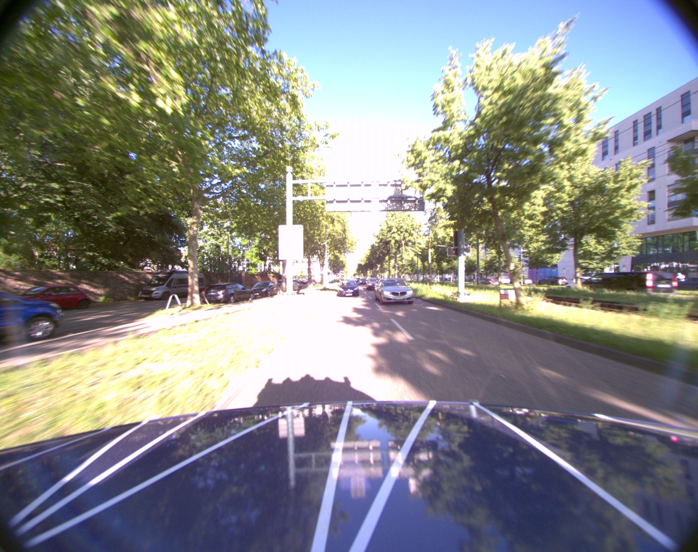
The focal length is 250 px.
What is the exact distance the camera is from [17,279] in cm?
1428

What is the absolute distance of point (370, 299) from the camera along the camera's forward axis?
1817 centimetres

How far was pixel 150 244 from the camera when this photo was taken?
1012 inches

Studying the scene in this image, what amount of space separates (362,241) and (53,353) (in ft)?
202

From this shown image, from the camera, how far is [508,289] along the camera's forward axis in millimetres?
24600

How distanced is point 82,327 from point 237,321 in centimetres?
627

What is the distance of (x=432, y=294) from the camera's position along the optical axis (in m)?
14.9

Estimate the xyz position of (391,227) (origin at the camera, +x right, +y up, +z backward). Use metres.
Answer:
(4.59, 5.71, -27.41)

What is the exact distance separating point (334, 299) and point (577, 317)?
47.1 feet

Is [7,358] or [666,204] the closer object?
[7,358]

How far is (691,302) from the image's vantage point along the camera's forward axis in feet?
36.6

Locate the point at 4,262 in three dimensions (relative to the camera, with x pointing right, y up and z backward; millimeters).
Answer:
(-25385, 1188, -17975)

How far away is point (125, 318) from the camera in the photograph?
1148cm

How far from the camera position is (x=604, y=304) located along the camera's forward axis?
13351 mm

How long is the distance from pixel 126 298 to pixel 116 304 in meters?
2.86

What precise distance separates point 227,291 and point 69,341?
889 cm

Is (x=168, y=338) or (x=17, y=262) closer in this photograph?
(x=168, y=338)

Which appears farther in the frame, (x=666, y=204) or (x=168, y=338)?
(x=666, y=204)

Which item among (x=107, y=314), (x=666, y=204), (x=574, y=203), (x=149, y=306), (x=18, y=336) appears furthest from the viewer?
(x=666, y=204)

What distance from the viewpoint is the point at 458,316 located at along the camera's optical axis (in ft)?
33.1

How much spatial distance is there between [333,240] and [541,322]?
41.8m

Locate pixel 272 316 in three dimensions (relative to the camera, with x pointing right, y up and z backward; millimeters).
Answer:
(-3028, -1482, -9584)

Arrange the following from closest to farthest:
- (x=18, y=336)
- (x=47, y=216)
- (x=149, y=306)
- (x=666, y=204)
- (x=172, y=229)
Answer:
(x=18, y=336)
(x=149, y=306)
(x=47, y=216)
(x=172, y=229)
(x=666, y=204)
